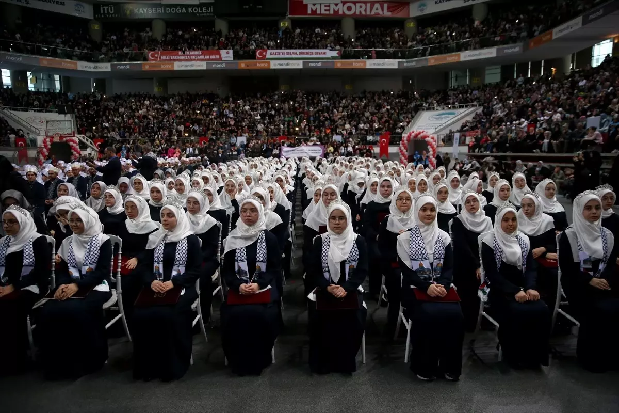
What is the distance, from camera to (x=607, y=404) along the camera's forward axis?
3.10 meters

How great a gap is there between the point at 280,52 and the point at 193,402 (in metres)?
27.3

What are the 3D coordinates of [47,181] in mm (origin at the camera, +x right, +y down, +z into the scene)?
(-4783, -457, 7859)

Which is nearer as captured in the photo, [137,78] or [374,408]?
[374,408]

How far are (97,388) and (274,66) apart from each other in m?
26.8

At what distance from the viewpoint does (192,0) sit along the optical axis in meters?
29.6

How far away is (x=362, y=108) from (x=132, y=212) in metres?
26.1

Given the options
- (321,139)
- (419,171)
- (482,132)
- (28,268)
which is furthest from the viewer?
(321,139)

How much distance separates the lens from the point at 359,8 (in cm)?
3106

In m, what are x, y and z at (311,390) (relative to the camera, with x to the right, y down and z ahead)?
(0.01, 1.44, 3.38)

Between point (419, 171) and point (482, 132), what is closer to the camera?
point (419, 171)

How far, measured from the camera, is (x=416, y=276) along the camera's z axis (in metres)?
3.67

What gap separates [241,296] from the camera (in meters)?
3.67

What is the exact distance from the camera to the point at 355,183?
29.0 ft

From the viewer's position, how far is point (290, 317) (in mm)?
4883

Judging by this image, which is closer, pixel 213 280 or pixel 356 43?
pixel 213 280

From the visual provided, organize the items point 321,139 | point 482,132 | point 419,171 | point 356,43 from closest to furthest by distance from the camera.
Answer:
point 419,171
point 482,132
point 321,139
point 356,43

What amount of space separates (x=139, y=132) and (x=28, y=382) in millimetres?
24807

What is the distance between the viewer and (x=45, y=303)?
3613mm

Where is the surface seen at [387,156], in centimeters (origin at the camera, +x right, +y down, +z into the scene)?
(435, -279, 2408)

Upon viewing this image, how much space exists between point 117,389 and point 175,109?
2728 centimetres

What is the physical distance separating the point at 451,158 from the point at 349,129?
714 cm

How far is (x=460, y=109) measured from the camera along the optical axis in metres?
25.9
